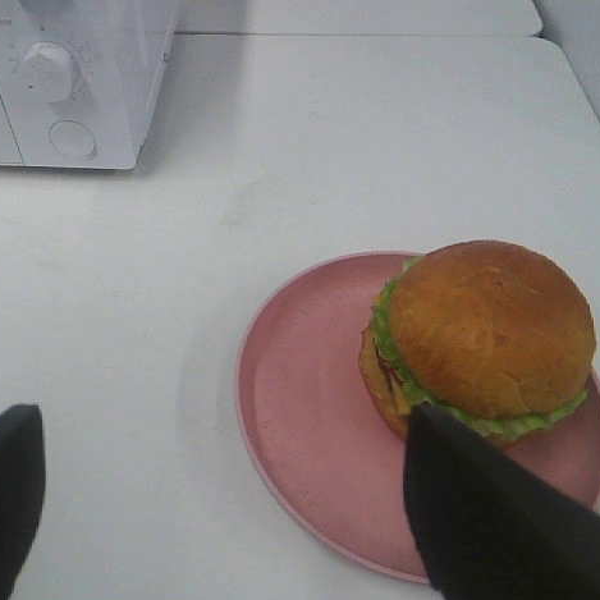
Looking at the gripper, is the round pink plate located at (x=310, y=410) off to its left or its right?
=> right
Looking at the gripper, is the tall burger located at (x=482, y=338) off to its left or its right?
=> right
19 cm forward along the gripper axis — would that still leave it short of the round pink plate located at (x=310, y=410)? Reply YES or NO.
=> YES
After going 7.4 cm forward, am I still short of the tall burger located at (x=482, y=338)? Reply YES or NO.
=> YES
